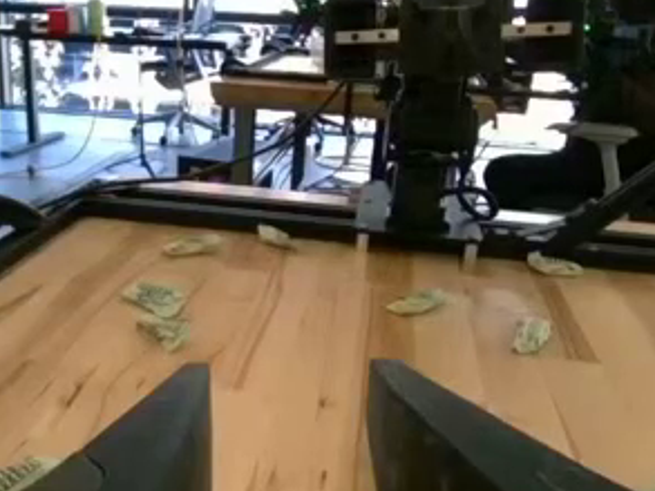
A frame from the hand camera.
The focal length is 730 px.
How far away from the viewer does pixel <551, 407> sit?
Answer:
Approximately 0.483 m.
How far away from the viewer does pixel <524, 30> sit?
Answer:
Approximately 0.568 m.
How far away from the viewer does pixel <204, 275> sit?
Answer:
Approximately 0.644 m.
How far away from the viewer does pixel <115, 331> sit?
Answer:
Approximately 0.524 m.
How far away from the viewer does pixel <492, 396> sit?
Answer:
Approximately 0.491 m.
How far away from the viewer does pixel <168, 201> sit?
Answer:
Approximately 0.830 m.
